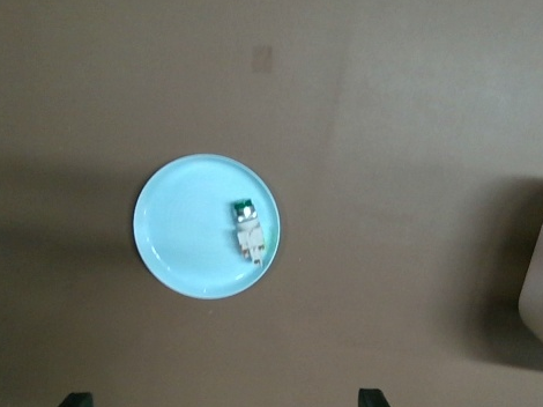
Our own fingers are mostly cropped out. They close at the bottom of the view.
1. In the wrist view, how should the gripper be shifted to sit in line with the light blue plate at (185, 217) (meters)? Count right and down as positive.
(-0.082, -0.044)
2. how far do the fingers have to go forward to get to the light blue plate
Use meters.
0.414
